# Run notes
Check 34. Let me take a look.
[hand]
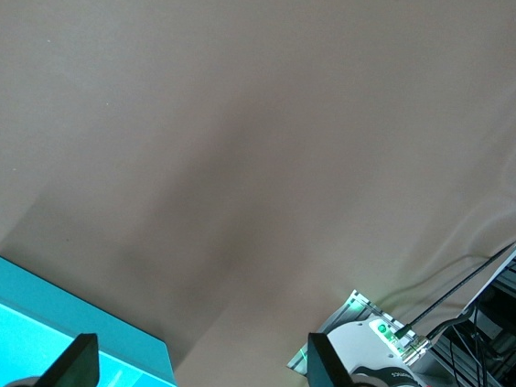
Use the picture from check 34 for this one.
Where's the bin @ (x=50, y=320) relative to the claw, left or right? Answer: Going by the photo, left.
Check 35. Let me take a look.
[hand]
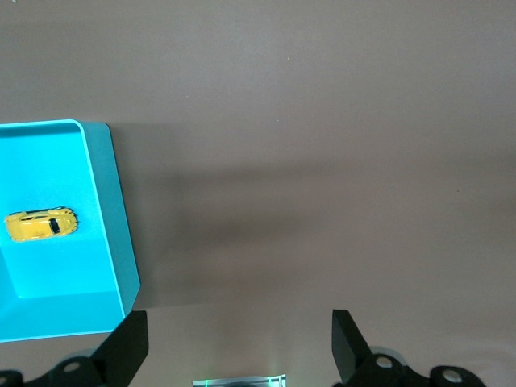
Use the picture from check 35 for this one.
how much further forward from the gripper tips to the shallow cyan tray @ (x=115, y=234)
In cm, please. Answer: 29.9 cm more.
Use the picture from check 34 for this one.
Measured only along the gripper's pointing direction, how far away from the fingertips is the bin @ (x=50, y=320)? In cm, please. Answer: The bin @ (x=50, y=320): 27.0 cm.
